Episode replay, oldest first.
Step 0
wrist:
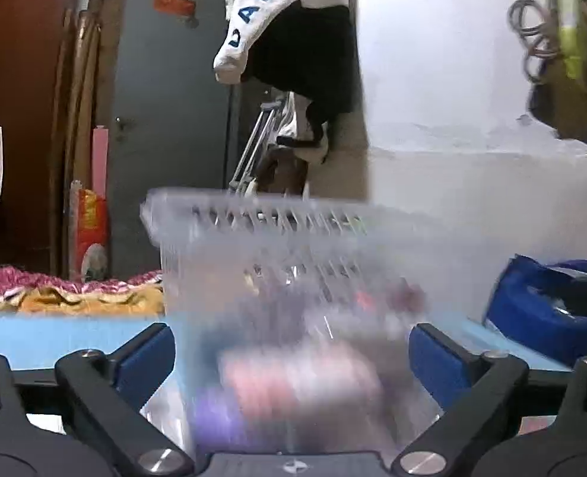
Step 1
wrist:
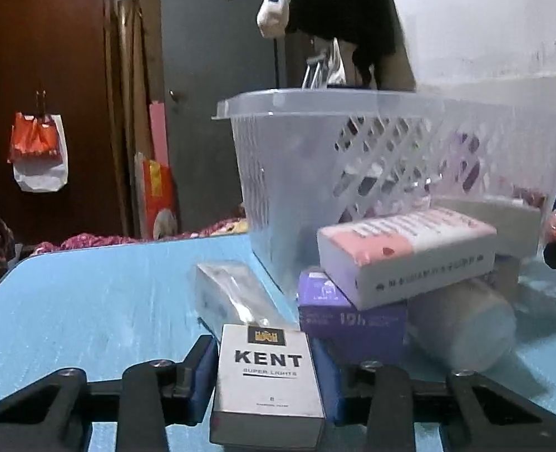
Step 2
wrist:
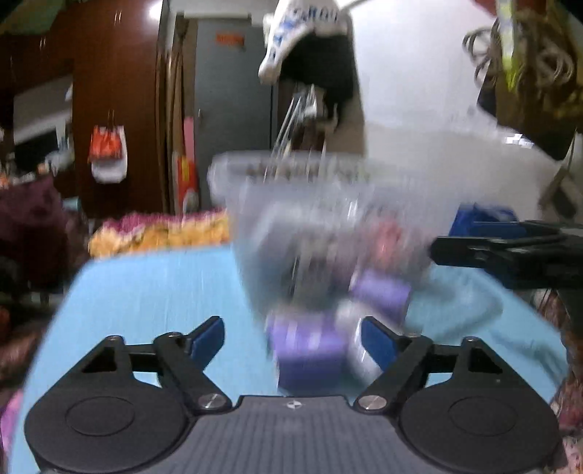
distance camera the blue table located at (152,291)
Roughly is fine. About 28 centimeters
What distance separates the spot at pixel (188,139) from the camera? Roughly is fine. About 231 centimeters
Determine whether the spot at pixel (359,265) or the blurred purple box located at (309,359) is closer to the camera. The blurred purple box located at (309,359)
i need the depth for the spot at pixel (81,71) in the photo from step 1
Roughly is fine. About 207 centimeters
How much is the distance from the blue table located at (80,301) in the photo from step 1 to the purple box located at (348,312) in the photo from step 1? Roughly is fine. About 20 centimeters
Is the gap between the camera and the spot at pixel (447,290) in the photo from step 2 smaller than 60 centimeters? Yes
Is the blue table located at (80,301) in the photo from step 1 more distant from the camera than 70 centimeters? No
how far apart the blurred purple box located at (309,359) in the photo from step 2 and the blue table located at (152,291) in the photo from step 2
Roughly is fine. About 21 centimeters
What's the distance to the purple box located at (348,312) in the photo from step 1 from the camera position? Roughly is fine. About 17 centimeters
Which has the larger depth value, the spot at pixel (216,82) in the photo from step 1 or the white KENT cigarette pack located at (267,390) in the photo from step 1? The spot at pixel (216,82) in the photo from step 1
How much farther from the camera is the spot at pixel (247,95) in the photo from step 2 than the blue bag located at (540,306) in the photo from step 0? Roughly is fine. 160 centimeters
